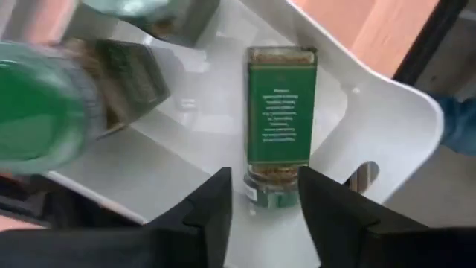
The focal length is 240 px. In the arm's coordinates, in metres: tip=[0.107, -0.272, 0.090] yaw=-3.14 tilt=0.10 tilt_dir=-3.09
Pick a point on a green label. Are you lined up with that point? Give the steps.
Green label: at (277, 118)
Where the gripper would land: (246, 137)
Error right in the image: about 0.019 m
Error up in the image: about 0.013 m
Image right, in the arm's axes = (cos(yaw), sin(yaw)) = (cos(-3.14), sin(-3.14)) = (-1.000, -0.002)
Image up, in the arm's axes = (-sin(yaw), cos(yaw)) = (0.002, -1.000)
Move = error right * image right + error up * image up = 0.019 * (-1.000, -0.002) + 0.013 * (0.002, -1.000) = (-0.019, -0.013) m
New position = tip + move = (0.107, -0.272) + (-0.019, -0.013) = (0.088, -0.285) m
Length of the move = sqrt((-0.019)^2 + (-0.013)^2) = 0.023 m
Lined up (within 0.02 m)? 0.023 >= 0.02, so no
